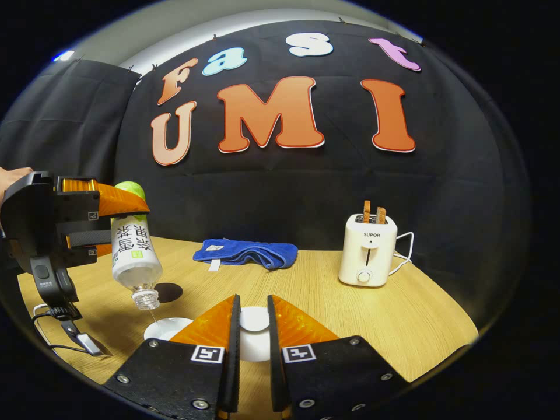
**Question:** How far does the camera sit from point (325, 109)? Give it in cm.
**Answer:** It's 47 centimetres away.

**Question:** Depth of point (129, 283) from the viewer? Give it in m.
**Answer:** That's 0.13 metres.

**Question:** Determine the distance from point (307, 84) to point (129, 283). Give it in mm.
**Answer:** Estimated: 685 millimetres.

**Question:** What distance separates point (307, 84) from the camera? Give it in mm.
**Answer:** 466 millimetres or so.

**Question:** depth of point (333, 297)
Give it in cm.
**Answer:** 33 centimetres, roughly.

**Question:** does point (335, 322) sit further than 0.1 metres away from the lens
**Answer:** Yes

